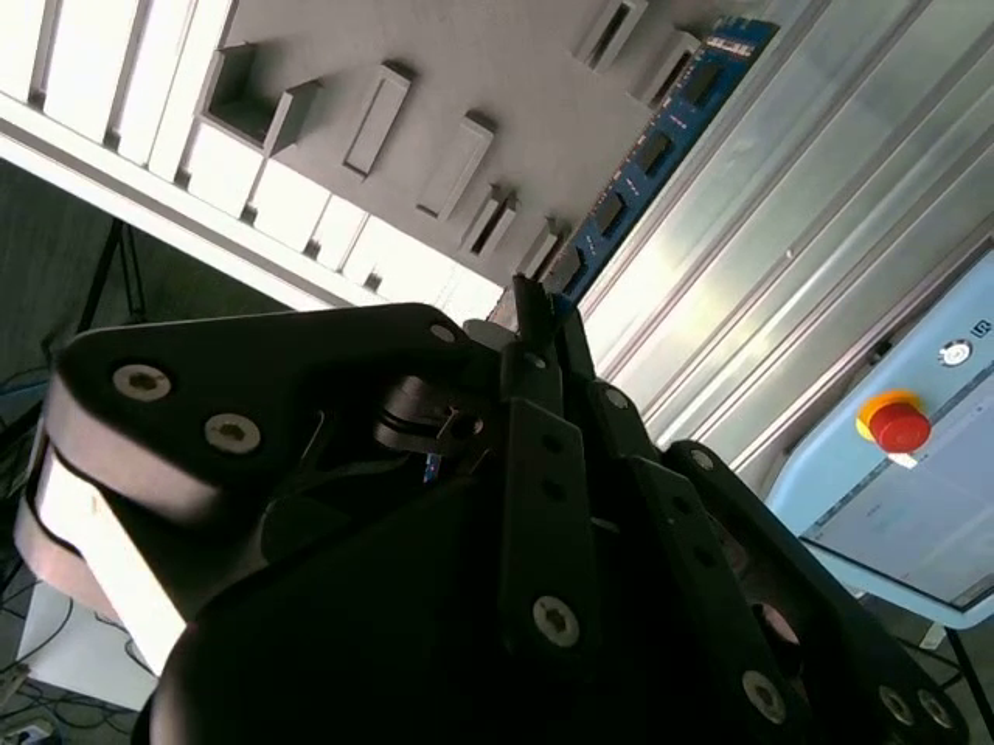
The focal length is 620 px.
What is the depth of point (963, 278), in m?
0.322
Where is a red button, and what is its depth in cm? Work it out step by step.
Pixel: (898, 427)
Edge pixels: (883, 406), (917, 449)
Span in the image = √((917 − 883)² + (449 − 406)²) = 55 px
Real span ≈ 3.0 cm
Distance = focal length × real span / span in the image = 620 × 3.0 / 55 = 33.8 cm
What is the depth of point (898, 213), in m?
0.335
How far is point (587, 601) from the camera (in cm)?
7.2
